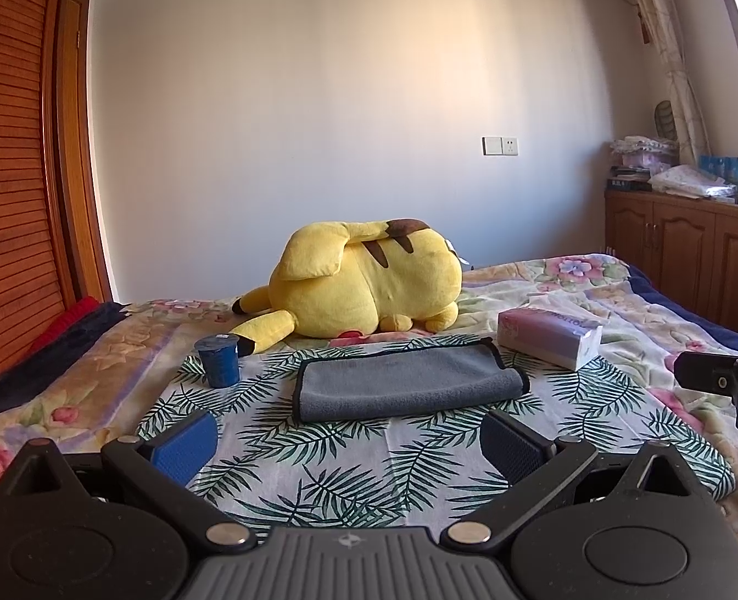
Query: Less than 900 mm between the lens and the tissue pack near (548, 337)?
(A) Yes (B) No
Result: (A)
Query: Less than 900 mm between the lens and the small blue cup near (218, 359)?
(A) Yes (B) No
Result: (A)
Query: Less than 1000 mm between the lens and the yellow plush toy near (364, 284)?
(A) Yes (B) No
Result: (A)
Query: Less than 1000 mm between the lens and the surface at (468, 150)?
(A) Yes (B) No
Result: (B)
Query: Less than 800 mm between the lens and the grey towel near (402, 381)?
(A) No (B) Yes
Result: (B)
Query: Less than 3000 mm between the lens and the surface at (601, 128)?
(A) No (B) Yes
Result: (B)
